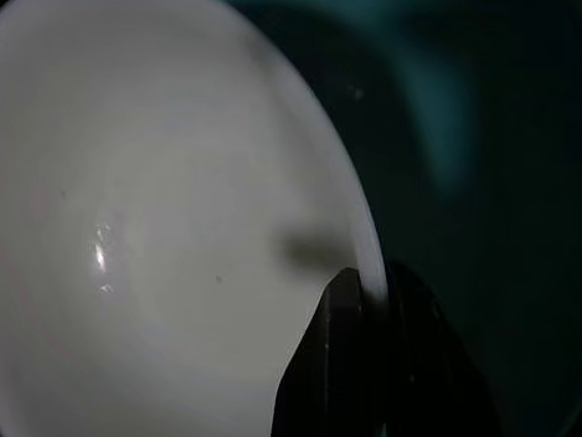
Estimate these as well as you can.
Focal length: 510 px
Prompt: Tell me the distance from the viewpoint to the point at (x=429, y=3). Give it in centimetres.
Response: roughly 14.1 cm

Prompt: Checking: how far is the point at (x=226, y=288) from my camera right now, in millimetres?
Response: roughly 152 mm

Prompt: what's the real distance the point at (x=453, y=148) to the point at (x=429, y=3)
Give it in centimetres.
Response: roughly 4.2 cm

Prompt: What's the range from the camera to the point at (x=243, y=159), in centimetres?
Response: roughly 13.6 cm

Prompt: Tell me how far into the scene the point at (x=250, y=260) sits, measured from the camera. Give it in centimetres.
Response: roughly 14.5 cm

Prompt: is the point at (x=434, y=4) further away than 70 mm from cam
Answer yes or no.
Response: yes

